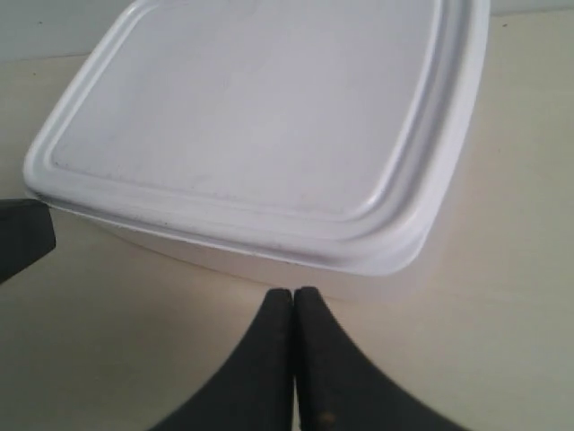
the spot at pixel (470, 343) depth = 6.3 in
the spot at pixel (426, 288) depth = 6.9 in
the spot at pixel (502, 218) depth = 7.0 in
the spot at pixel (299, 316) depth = 3.9 in
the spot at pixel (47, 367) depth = 8.8 in
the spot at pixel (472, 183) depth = 7.5 in
